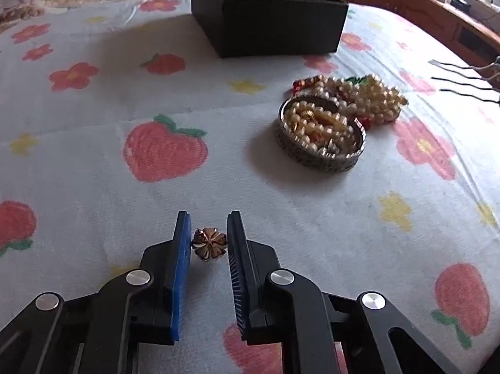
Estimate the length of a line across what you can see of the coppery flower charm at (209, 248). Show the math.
Actual size ~ 1.5 cm
Endpoints: (209, 227), (209, 261)
Apparent size = 261 - 227 = 34 px
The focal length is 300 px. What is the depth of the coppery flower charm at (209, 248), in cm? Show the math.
Depth = focal length * actual size / apparent size = 300 * 1.5 / 34 = 13.2 cm
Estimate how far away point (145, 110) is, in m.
0.196
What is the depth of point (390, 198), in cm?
15.1
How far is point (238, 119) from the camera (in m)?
0.193
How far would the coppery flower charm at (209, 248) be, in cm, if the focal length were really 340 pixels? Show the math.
Depth = focal length * actual size / apparent size = 340 * 1.5 / 34 = 15.0 cm
